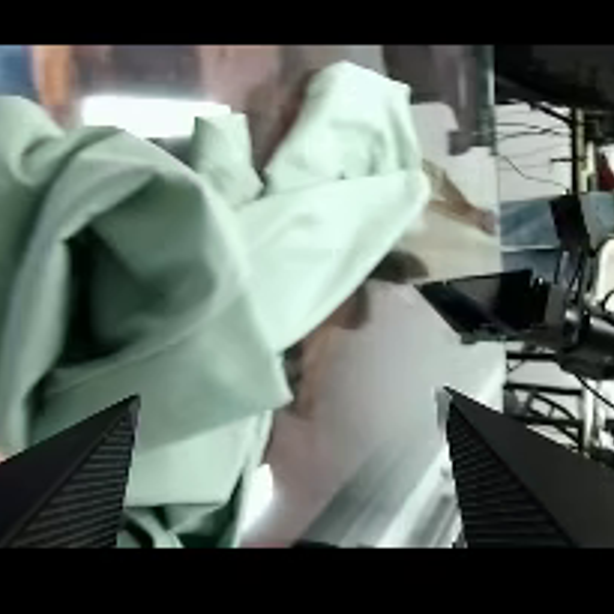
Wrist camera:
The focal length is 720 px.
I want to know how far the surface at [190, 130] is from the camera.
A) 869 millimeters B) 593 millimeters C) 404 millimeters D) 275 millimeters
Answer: C
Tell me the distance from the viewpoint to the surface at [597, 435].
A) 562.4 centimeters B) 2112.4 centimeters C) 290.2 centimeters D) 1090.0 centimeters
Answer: C
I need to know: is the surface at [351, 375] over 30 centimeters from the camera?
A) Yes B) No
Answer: A
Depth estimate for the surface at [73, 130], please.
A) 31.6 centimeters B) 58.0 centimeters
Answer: A
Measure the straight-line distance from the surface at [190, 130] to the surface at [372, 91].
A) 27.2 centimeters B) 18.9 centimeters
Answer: A
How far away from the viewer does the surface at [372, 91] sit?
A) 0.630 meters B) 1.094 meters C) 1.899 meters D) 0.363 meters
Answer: A
